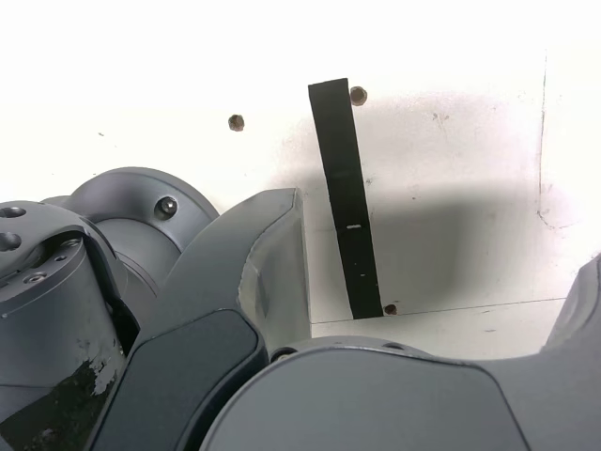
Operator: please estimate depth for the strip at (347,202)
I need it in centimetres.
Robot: Around 20.8 cm
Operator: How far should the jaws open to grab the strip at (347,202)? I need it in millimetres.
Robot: Around 19 mm
